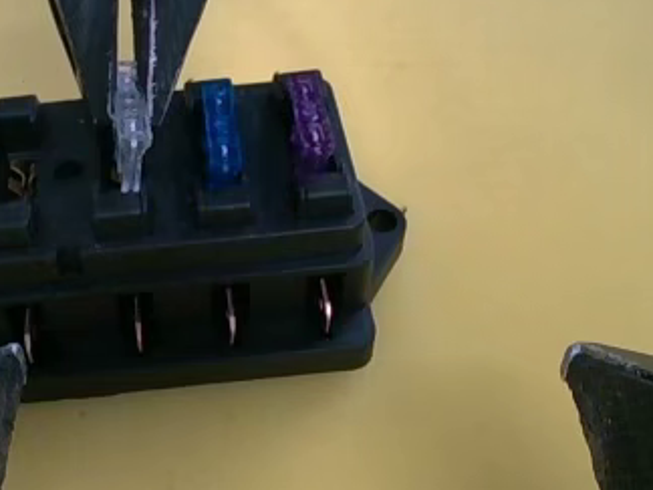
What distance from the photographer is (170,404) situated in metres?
0.122

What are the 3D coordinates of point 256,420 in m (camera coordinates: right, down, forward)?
(-0.011, 0.027, 0.122)

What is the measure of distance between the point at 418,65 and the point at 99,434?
10.3 centimetres

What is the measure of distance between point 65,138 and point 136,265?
2.3 centimetres

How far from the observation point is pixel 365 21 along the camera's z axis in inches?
7.20

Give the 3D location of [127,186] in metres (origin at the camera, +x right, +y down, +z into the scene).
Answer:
(-0.029, -0.008, 0.110)

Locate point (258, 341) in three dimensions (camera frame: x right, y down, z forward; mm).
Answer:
(-11, 15, 122)

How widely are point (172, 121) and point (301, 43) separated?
62mm

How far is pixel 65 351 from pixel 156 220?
0.027 metres

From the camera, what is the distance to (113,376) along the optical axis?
0.118 metres

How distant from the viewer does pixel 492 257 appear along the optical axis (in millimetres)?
144

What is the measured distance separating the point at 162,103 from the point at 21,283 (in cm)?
3.3

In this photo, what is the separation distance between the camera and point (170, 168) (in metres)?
0.118

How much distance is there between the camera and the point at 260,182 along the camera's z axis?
118 millimetres

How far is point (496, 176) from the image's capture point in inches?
6.15

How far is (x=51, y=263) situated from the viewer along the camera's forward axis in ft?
0.351

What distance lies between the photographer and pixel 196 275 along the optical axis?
0.370 ft
